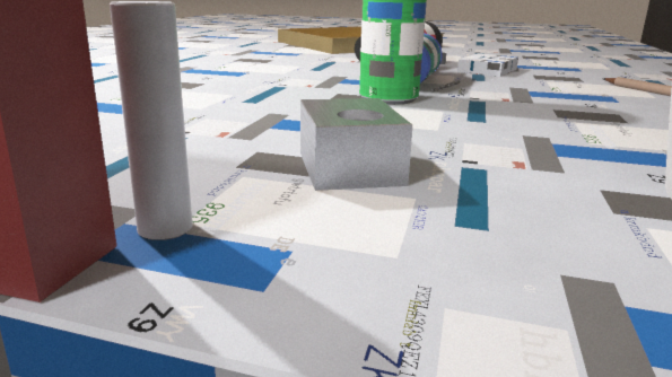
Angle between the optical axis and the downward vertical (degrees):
68
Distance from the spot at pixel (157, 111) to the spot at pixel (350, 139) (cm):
9.6
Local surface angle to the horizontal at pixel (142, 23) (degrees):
90
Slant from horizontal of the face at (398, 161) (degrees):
90
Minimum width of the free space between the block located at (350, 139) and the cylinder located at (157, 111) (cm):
6.4
